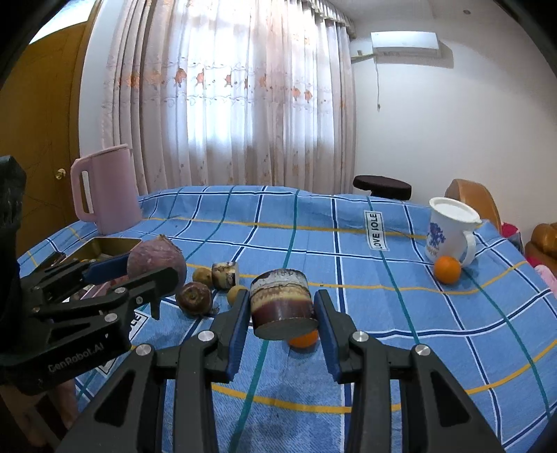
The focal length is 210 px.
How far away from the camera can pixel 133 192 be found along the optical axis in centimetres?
45.4

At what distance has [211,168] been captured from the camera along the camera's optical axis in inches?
50.35

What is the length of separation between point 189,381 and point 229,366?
0.055ft

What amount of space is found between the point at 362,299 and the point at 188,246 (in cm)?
29.6

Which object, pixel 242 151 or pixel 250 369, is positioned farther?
pixel 242 151

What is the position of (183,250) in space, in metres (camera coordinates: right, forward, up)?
(-0.168, 0.344, -0.019)

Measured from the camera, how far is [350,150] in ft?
7.26

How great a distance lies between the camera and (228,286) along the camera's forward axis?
0.25 m

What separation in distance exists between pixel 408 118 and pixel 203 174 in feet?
7.15

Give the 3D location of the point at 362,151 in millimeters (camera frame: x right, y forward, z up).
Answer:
(975, 2272, 1063)

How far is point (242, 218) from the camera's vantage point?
44.1cm

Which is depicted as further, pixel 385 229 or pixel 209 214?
pixel 209 214

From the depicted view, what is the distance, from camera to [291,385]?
14.4 cm

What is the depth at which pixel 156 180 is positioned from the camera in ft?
3.28

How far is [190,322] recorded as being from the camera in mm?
203

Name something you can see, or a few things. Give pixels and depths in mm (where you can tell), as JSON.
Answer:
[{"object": "short brown-banded cylinder", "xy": [283, 302], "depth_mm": 100}, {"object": "orange", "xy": [303, 339]}]

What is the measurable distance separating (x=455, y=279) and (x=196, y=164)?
1304 millimetres

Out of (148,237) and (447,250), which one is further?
(148,237)
